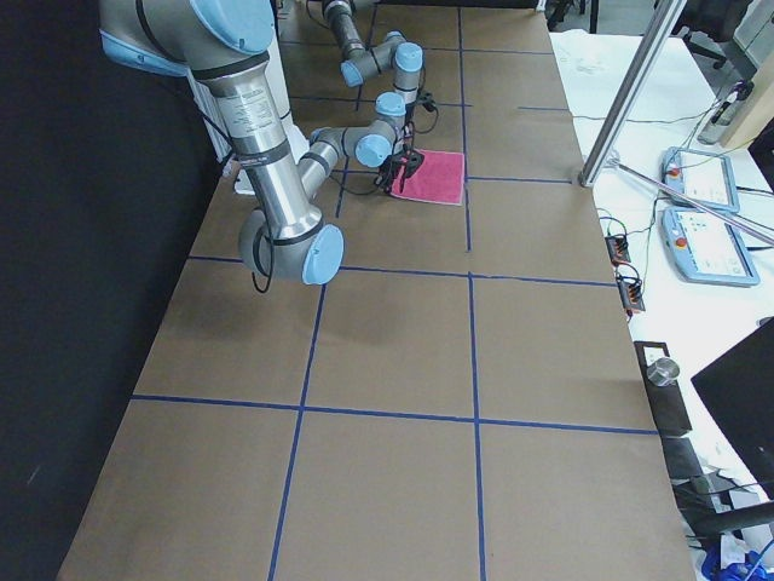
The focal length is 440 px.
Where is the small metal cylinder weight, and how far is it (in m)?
(665, 370), 1.087 m
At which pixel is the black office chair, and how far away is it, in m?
(718, 19), 2.964 m
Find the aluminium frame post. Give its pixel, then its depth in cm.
(664, 18), 101.7 cm
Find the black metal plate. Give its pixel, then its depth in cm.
(668, 404), 106.3 cm
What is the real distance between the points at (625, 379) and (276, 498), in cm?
83.9
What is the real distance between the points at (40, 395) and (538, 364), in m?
1.074
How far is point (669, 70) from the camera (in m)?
2.041
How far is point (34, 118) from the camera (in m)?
0.777
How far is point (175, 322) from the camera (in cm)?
114.9
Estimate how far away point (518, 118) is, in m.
1.644
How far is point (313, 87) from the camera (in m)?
1.763
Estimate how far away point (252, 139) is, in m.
0.702
